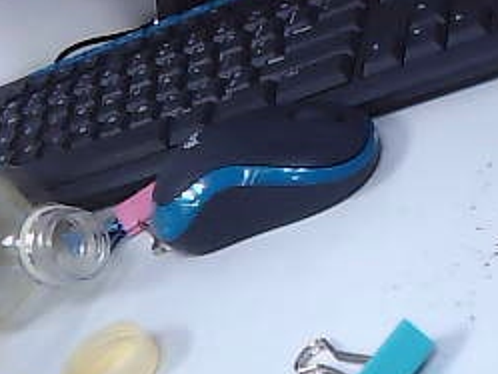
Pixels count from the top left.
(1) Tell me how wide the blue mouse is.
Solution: About 5cm across.
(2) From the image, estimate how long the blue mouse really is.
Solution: Maybe 9cm.
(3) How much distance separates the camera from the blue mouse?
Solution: The blue mouse sits about 34cm away.
